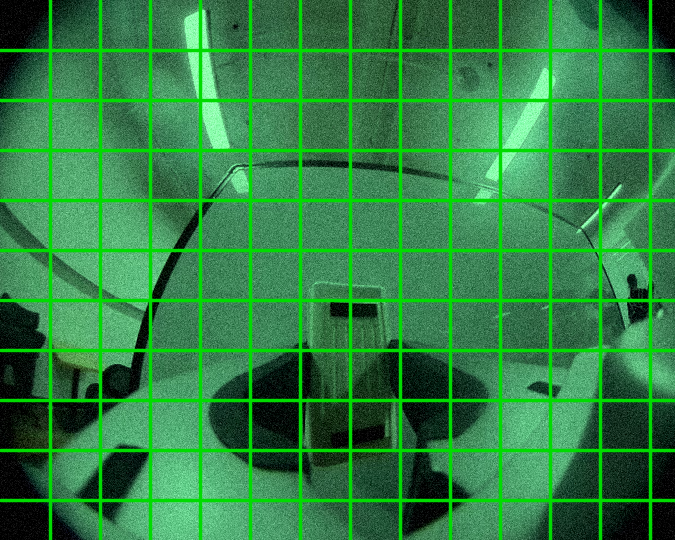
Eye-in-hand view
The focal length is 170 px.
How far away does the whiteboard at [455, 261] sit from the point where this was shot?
19.2 centimeters
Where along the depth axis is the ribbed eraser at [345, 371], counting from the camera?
9.0 centimeters
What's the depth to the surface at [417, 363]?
6.6 centimeters
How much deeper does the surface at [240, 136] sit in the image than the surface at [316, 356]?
148.4 centimeters
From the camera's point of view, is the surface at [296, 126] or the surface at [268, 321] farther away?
the surface at [296, 126]
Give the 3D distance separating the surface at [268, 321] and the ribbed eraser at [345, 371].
9.9 centimeters
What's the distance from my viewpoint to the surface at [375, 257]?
19.4 centimeters
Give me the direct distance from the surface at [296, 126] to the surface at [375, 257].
224.9 centimeters
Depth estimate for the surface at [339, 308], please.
10.2 centimeters
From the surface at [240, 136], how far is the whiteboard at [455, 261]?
255.1 centimeters
